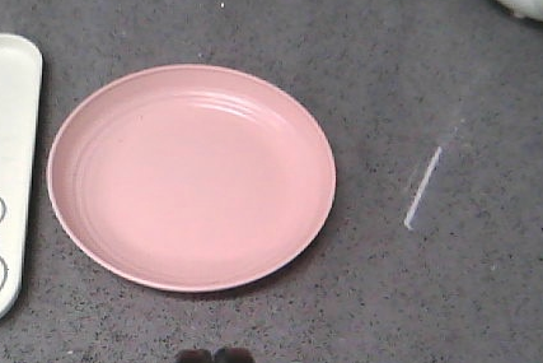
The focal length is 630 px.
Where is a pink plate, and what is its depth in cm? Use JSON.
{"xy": [193, 176], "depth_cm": 45.5}
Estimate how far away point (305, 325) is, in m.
0.403
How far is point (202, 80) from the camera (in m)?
0.492
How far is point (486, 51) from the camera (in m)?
0.554
